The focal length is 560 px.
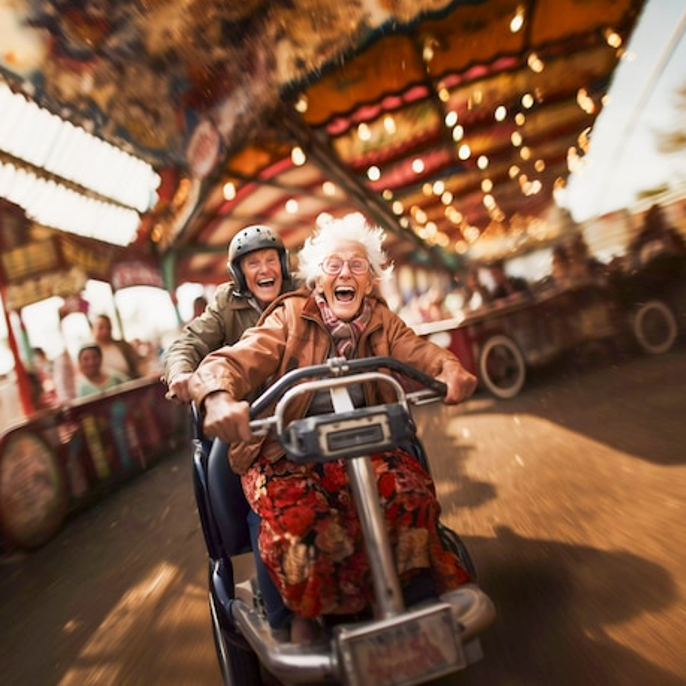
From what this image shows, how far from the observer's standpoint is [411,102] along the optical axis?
5.76 m

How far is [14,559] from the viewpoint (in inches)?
153

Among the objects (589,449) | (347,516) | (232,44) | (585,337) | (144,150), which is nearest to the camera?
(347,516)

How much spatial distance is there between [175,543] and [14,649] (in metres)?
1.10

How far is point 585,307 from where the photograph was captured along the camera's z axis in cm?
671

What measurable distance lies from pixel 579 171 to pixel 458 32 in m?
3.08

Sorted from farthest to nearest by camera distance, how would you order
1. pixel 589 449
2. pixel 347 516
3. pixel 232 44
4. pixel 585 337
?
pixel 585 337
pixel 232 44
pixel 589 449
pixel 347 516

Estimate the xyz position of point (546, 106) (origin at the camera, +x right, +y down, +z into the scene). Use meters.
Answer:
(2.20, -2.58, 6.25)

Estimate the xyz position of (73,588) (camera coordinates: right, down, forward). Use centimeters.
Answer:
(-155, 140, 316)

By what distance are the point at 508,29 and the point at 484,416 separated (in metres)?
3.41

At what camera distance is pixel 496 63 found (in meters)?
5.30

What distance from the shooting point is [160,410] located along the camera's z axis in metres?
7.04

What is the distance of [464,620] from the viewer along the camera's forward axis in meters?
1.34

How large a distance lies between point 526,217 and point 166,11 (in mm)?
8001

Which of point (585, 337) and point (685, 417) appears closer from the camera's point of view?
point (685, 417)

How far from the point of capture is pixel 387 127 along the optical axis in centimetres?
616

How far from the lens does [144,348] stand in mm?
7645

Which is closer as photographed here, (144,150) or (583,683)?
(583,683)

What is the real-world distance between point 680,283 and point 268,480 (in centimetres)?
577

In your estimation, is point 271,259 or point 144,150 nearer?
point 271,259

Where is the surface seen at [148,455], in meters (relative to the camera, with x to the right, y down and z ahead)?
(-2.30, 1.32, 6.51)

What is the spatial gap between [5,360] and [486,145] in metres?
6.26

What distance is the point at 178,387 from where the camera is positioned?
66.0 inches
